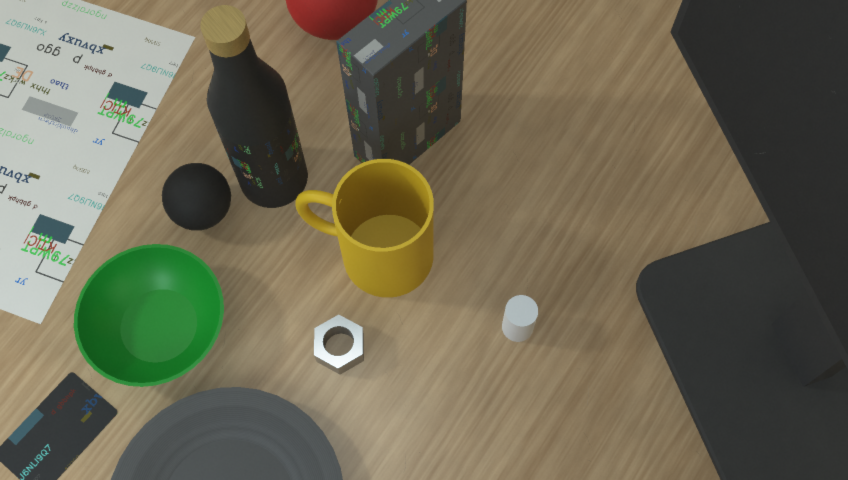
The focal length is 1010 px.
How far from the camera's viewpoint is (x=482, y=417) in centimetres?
80.4

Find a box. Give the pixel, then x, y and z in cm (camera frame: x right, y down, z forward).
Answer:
(403, 77), at (-1.5, -12.1, 75.3)

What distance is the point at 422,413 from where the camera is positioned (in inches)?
31.72

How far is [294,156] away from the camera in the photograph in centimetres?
82.2

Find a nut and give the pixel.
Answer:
(334,329)

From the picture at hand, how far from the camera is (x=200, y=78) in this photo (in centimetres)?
92.5

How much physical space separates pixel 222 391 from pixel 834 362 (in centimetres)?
46.2

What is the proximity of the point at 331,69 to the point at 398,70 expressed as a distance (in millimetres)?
203

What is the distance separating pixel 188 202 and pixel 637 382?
390 millimetres

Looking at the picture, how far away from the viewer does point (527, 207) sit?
2.865 ft

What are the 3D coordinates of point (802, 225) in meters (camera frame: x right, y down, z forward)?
(0.261, -0.010, 0.698)

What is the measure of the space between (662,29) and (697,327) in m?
0.292

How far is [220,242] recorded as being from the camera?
2.831ft

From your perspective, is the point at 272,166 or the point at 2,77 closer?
the point at 272,166

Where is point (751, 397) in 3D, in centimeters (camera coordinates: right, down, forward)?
(25.8, 12.4, 79.8)

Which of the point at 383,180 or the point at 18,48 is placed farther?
the point at 18,48

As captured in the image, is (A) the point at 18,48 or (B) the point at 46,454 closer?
(B) the point at 46,454

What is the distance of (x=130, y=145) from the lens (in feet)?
2.949

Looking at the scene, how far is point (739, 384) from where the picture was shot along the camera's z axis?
0.802 metres
